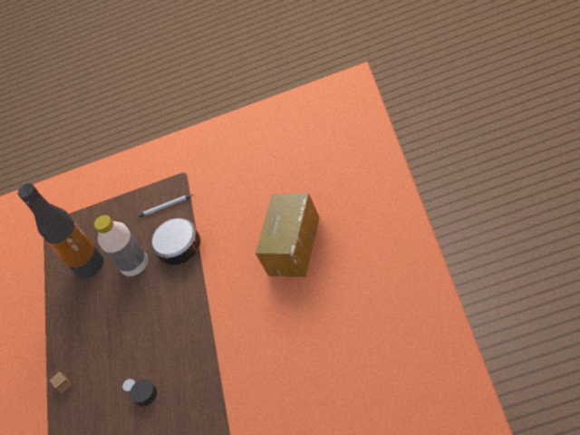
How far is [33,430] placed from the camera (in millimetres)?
1498

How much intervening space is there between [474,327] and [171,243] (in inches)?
36.52

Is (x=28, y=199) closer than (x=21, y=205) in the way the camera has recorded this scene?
Yes

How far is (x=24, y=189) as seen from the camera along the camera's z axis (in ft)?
4.94

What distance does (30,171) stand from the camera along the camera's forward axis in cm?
304.0

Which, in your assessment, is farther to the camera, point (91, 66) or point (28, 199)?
point (91, 66)

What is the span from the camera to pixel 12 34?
139.93 inches

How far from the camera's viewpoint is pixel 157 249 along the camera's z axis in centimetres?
160.6

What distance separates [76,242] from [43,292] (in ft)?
0.48

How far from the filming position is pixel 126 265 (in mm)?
1607

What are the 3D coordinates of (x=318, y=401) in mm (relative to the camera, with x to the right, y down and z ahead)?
(44, 280, 1377)

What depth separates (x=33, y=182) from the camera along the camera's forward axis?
118.20 inches

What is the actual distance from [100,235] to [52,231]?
0.08 m

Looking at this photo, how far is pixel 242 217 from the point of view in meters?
1.64

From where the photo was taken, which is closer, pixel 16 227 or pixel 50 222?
pixel 50 222

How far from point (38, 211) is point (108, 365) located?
28.6cm

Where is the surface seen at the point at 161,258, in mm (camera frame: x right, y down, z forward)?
(-228, 73, 1607)
